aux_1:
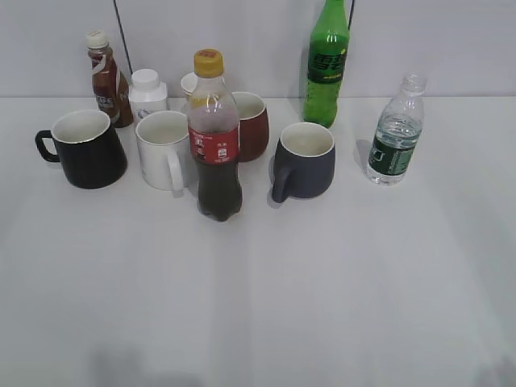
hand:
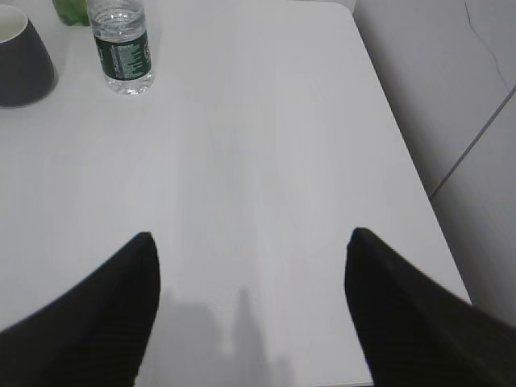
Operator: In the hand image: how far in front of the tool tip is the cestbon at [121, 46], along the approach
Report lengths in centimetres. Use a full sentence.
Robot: Along the tool axis, the cestbon at [121, 46] sits beyond the tool tip by 34.0 centimeters.
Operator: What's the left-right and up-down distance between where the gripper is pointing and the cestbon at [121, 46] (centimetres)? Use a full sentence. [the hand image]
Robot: Lining up the fingers on the cestbon at [121, 46] means moving them 13.4 centimeters left and 2.6 centimeters up.
